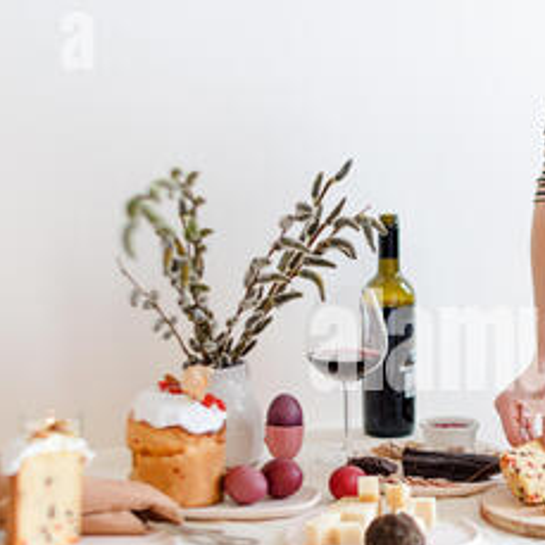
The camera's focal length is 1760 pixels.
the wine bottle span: 1.0 feet.
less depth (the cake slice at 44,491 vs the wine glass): The cake slice.
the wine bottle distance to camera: 8.3 feet.
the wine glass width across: 0.3 feet.
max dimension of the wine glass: 0.8 feet.
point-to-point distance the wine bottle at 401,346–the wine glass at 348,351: 0.8 feet.
